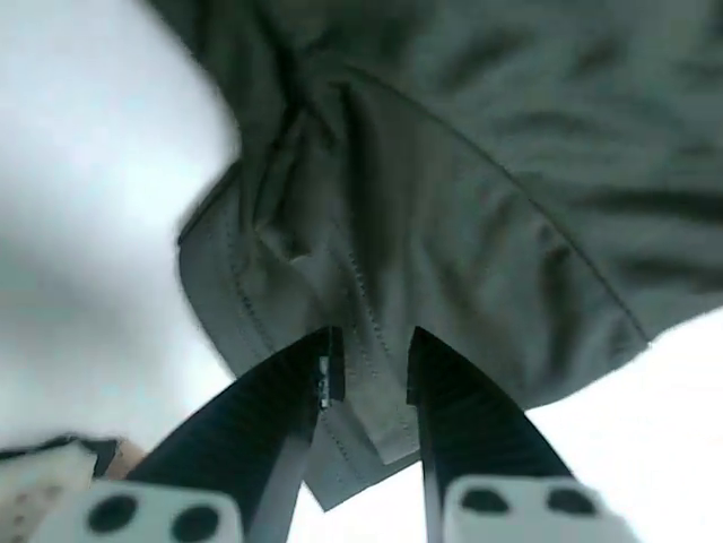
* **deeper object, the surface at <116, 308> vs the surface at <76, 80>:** The surface at <116, 308>
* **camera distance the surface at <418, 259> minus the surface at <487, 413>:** 2.1 in
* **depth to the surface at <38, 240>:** 6.0 in
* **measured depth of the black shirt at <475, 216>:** 6.1 in
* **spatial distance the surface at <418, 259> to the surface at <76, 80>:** 4.2 in
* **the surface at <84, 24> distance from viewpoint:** 5.3 in
